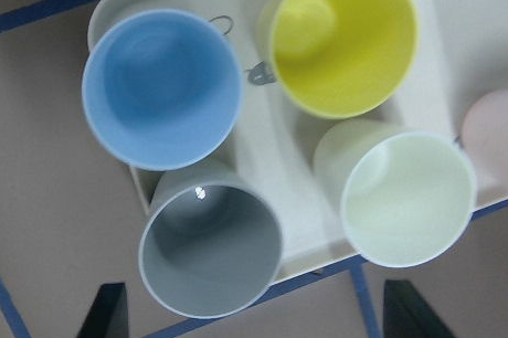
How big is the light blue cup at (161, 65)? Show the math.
True span ≈ 7.5 cm
Opposite edges: (161, 9), (161, 169)
Span in the image = 169 - 9 = 160 px
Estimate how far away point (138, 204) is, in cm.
33.8
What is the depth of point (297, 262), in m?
0.360
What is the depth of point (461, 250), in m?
0.383
